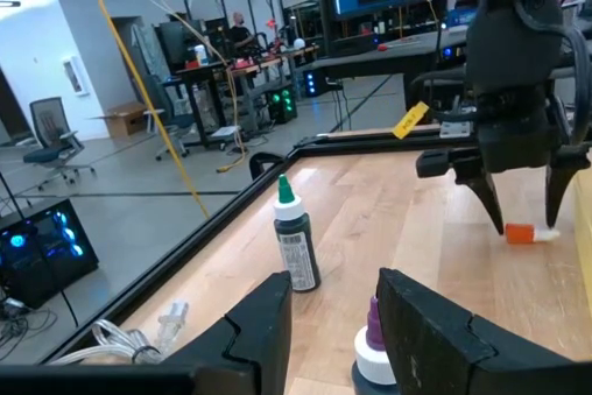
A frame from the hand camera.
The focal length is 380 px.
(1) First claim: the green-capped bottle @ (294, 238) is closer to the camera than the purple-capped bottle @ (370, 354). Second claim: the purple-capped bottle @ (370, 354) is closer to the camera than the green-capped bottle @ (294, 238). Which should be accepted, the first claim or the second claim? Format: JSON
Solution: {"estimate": "the second claim"}
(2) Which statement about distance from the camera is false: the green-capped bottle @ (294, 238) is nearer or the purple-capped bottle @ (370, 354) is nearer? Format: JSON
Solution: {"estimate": "the green-capped bottle is nearer"}
